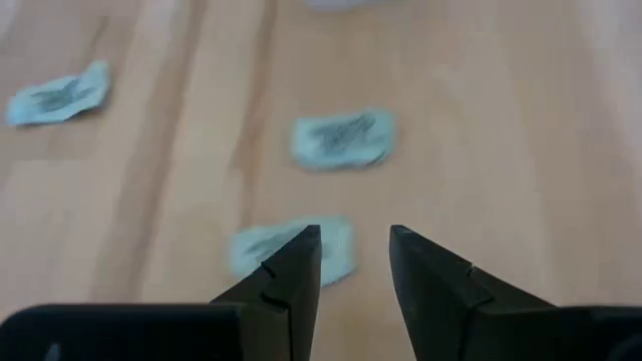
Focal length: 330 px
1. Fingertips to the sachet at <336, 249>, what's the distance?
The gap is 4.3cm.
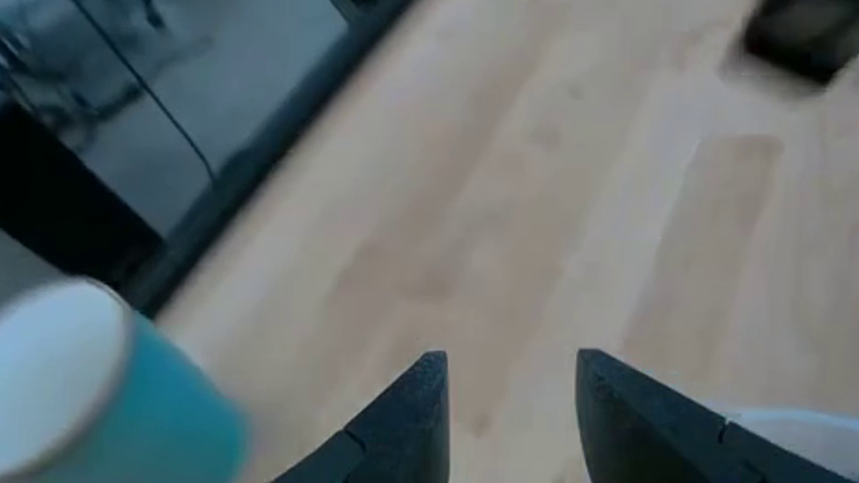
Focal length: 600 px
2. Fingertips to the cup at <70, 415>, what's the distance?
The gap is 21.8cm.
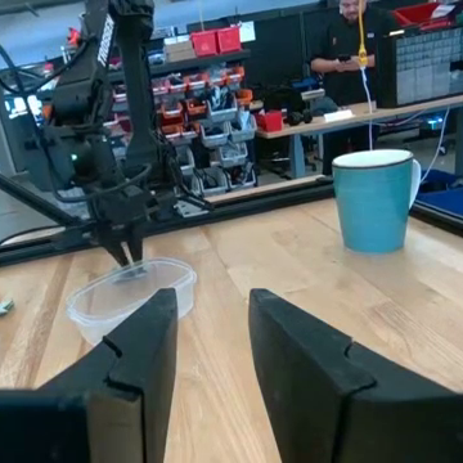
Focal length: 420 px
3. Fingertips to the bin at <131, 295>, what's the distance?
The gap is 44.3cm.
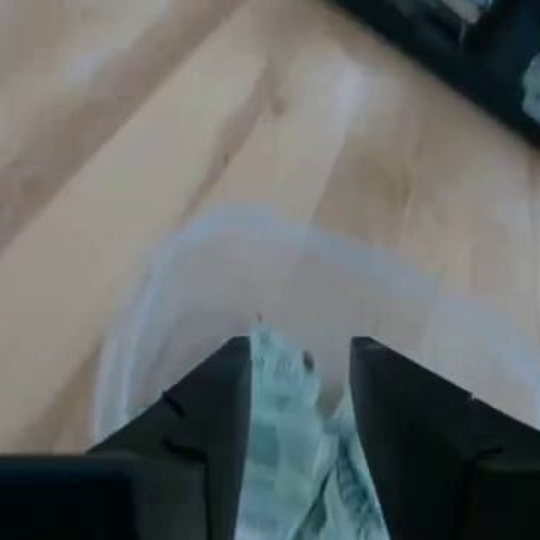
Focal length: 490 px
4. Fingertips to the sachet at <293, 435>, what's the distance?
The gap is 6.1cm.
